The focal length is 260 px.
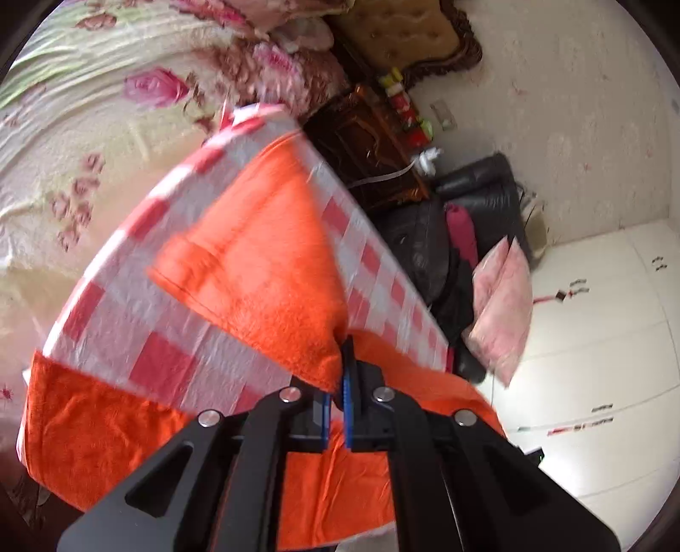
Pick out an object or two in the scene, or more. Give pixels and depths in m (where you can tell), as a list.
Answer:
- orange pants (262,272)
- bench (140,323): 0.195 m
- floral cover (86,139)

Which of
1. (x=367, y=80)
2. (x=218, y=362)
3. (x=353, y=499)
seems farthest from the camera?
(x=367, y=80)

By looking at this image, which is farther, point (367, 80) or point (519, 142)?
point (519, 142)

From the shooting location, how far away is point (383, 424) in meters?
0.07

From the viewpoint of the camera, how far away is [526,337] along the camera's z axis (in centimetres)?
108.6

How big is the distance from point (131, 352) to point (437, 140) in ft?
5.08

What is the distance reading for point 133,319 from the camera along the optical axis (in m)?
0.19

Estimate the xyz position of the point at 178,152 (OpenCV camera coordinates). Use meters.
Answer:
(-0.284, -0.226, 0.358)

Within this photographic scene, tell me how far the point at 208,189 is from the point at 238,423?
11.45 inches

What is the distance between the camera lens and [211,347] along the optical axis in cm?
25.1

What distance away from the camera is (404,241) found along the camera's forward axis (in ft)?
3.17

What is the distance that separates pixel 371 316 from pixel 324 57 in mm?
1137

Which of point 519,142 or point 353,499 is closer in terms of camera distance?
point 353,499

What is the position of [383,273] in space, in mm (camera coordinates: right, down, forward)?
(91, -18, 556)

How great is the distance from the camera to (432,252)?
0.90m

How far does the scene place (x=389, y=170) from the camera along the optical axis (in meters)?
1.02

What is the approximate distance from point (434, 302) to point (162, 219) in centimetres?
92.4

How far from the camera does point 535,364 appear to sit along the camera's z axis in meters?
1.09
